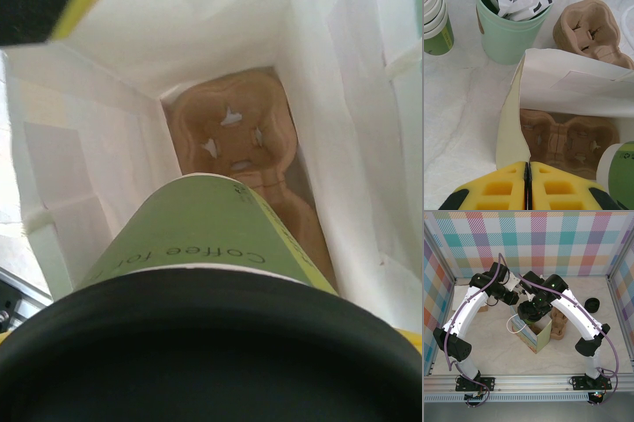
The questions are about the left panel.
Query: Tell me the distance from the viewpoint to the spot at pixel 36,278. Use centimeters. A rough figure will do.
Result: Close to 41 cm.
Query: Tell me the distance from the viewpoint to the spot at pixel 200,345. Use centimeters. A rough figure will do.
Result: Close to 5 cm.
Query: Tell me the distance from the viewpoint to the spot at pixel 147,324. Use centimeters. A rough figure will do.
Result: Close to 5 cm.
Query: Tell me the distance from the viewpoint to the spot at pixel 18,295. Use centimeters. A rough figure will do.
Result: Close to 41 cm.
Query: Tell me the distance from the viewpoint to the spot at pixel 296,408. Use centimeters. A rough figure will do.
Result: Close to 5 cm.
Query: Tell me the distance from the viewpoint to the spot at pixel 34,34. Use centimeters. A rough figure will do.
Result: Close to 8 cm.
